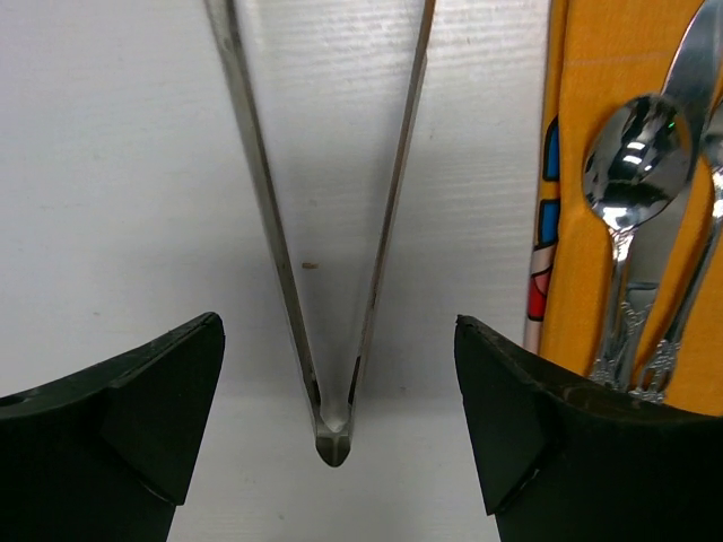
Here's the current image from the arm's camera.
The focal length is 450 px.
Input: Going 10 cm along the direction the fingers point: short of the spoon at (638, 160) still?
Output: No.
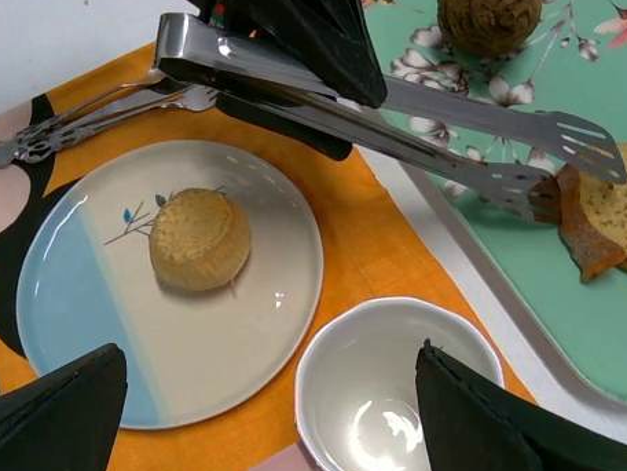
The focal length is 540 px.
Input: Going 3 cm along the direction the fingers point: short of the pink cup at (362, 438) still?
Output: Yes.
